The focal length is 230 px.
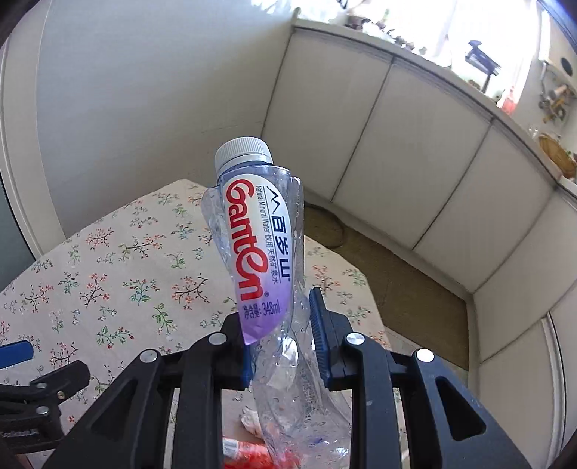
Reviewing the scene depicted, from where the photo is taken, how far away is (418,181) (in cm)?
72.8

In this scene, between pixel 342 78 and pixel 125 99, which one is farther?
pixel 342 78

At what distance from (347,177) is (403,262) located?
0.45 meters

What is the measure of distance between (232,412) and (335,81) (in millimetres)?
927

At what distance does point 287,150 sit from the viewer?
0.93m

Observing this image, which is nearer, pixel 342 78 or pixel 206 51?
pixel 206 51

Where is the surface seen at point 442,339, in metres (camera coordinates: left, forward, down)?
(-0.583, 0.661, 0.392)

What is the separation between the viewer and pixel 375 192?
2.741 ft

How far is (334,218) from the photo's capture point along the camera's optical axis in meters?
0.99

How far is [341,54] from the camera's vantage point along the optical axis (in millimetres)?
620

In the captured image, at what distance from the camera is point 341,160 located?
0.84 metres

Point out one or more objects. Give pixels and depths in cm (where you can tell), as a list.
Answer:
- bright sill [454, 68]
- brown mat [388, 269]: 87.1 cm
- empty clear plastic water bottle [259, 231]

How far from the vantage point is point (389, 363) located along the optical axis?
65mm

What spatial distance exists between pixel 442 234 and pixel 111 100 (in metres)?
1.12

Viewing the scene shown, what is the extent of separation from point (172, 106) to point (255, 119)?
0.42 m

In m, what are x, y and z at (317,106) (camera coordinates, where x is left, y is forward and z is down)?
(-0.110, 0.771, -0.482)

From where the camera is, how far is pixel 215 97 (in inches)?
23.23

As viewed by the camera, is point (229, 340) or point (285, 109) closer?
point (229, 340)
